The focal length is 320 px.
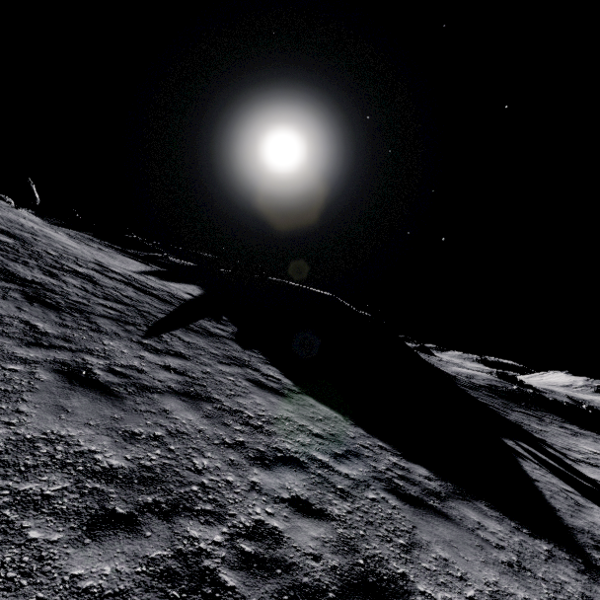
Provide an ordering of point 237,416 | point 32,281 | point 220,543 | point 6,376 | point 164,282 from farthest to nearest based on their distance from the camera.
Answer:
point 164,282
point 32,281
point 237,416
point 6,376
point 220,543

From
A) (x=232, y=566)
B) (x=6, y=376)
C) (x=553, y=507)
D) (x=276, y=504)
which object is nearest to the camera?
(x=232, y=566)

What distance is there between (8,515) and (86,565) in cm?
82

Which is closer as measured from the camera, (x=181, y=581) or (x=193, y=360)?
(x=181, y=581)

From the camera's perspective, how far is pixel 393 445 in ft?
25.4

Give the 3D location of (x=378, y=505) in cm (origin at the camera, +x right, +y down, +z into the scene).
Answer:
(123, 325, 493)

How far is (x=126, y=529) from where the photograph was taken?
9.64ft

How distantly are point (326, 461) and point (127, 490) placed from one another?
3.38 m

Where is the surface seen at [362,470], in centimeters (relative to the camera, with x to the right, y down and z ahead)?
(117, 320, 588)

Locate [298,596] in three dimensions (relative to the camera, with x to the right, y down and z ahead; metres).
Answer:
(-0.01, 2.79, 2.94)

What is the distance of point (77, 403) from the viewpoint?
448cm

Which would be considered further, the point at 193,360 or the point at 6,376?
the point at 193,360

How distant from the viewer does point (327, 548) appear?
366cm

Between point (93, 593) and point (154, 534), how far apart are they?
67 cm

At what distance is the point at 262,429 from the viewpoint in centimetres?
587

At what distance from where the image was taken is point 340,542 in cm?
384

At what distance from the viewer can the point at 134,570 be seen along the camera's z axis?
2.61m

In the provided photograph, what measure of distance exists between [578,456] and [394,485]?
17302 mm

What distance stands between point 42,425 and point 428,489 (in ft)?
21.2

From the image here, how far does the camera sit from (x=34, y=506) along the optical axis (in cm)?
281

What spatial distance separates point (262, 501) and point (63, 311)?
6904mm

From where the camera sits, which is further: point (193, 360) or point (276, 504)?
point (193, 360)

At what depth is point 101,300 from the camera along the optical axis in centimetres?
999
